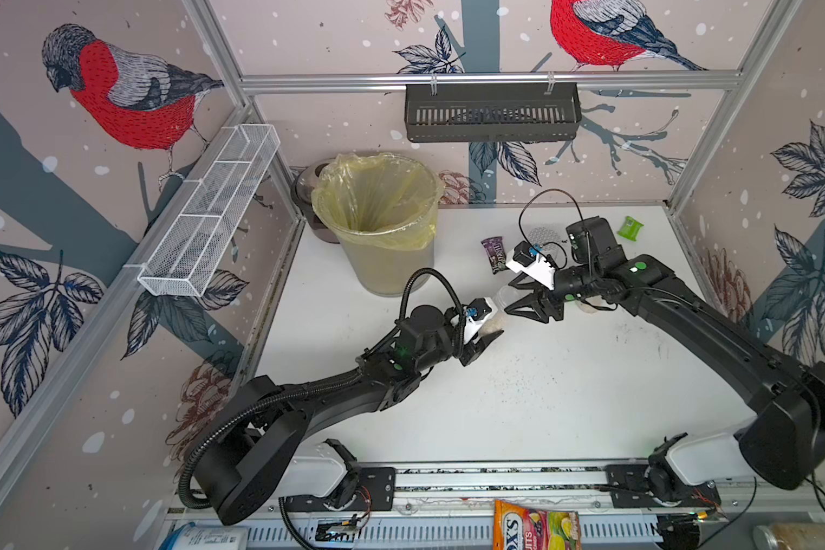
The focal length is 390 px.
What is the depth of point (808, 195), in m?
0.743
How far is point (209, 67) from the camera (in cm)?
88.6
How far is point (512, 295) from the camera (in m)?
0.775
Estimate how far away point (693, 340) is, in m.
0.504
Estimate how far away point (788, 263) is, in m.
0.797
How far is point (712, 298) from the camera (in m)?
1.081
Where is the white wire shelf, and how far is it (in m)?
(180, 265), 0.710 m
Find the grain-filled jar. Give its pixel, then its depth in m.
(792, 541), 0.656 m
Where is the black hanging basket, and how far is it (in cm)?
(441, 113), 108.7 cm
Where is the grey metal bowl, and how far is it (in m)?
(304, 178), 1.097 m
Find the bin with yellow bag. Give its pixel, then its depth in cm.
(381, 211), 105.1 cm
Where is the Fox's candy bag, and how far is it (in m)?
(526, 542), 0.668 m
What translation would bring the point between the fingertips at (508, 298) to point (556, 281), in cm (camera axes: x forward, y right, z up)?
-7.5, 7.4, 4.1
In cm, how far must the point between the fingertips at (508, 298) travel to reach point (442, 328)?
16.1
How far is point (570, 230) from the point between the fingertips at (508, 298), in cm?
19.3
